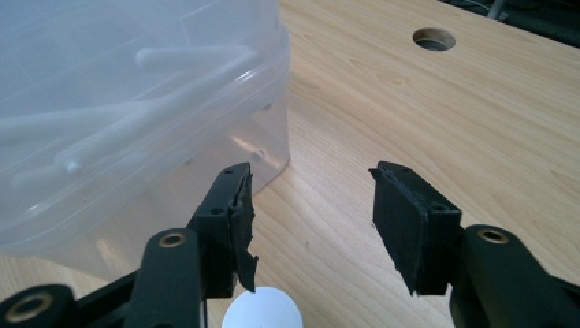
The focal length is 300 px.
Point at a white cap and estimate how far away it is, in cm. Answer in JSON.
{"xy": [264, 309], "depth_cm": 14.7}
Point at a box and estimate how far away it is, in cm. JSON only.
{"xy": [144, 82], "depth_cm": 13.5}
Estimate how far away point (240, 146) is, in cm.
19.3
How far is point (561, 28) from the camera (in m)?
1.41
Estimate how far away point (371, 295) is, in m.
0.20
